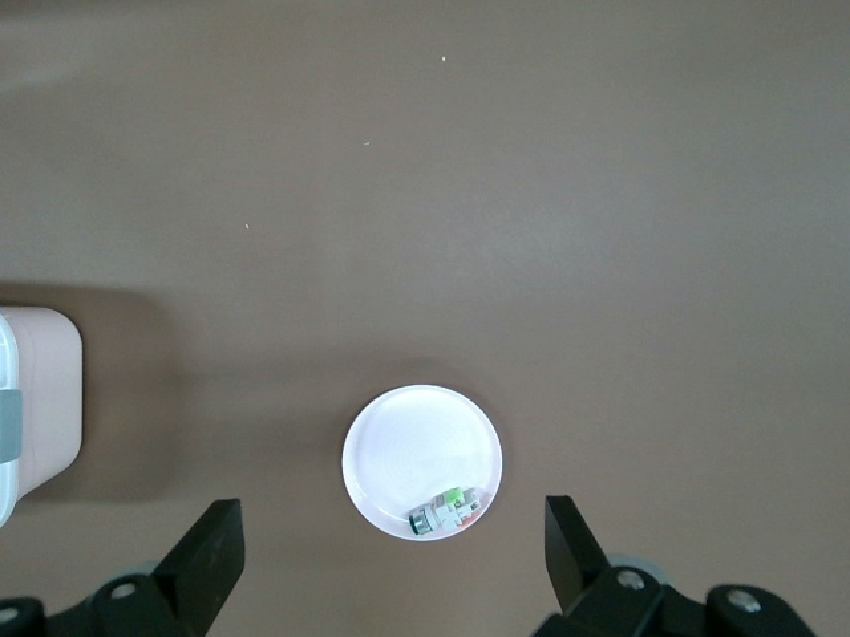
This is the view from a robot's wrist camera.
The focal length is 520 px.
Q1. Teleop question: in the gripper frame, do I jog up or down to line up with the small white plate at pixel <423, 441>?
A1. down

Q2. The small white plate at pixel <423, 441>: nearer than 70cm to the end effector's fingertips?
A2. yes

